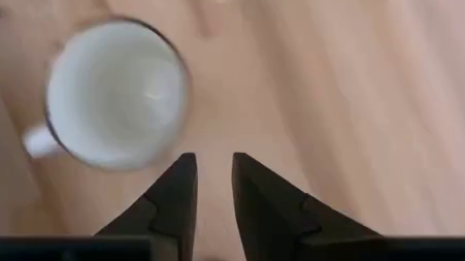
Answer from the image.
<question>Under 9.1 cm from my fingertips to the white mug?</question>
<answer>No</answer>
